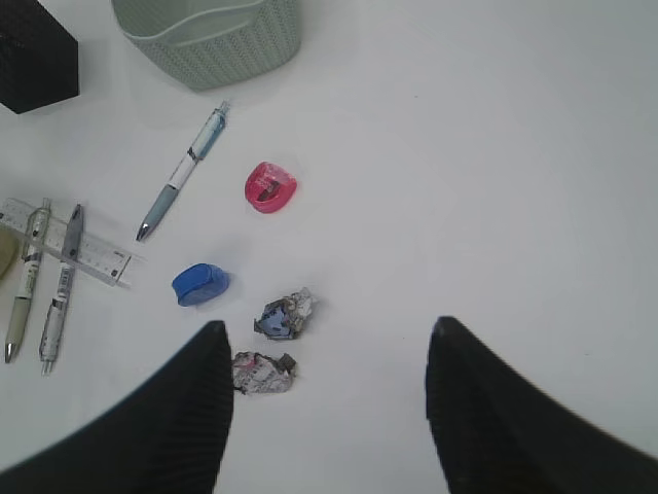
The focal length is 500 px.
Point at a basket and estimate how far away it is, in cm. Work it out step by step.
Position in the image: (211, 43)
Opposite edges: (136, 45), (298, 45)
Apparent span = 298 - 136 = 162 px
Physical span ≈ 14.0 cm
Depth = focal length × physical span / apparent span = 500 × 14.0 / 162 = 43.2 cm
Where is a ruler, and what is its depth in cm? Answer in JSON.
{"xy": [101, 259], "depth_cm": 44.9}
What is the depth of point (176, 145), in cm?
47.5
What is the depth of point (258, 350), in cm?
39.6
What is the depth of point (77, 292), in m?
0.45
